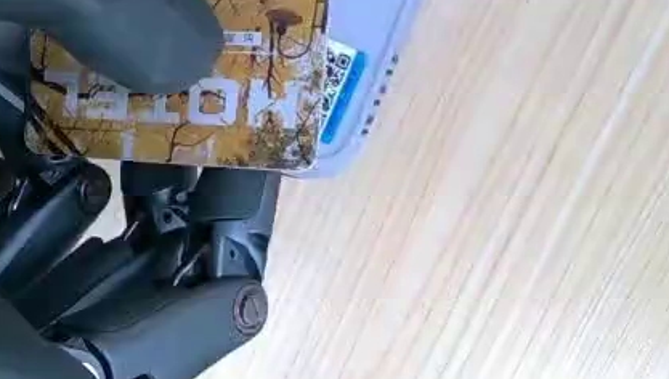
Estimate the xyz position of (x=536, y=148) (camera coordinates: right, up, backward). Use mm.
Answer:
(64, 14, -240)

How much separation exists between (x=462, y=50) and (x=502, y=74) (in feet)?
0.06

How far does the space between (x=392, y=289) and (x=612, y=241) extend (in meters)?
0.09

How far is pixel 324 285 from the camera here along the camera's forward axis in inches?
8.71

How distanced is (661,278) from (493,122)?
11.2 centimetres

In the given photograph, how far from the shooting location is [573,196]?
0.26 m

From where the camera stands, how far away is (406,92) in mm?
210

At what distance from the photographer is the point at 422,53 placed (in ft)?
0.68

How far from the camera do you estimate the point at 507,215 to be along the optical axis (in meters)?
0.24

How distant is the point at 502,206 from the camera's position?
0.24 meters

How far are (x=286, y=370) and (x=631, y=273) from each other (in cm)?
13.9

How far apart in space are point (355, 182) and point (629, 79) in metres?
0.10

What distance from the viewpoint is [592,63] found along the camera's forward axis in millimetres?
238

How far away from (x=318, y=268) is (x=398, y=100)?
5.6cm

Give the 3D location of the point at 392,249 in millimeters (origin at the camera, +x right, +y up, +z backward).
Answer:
(17, -19, -228)

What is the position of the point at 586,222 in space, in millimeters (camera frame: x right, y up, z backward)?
(86, -11, -262)

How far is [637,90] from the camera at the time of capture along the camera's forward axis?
25.1 centimetres

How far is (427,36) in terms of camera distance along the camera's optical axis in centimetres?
20.6
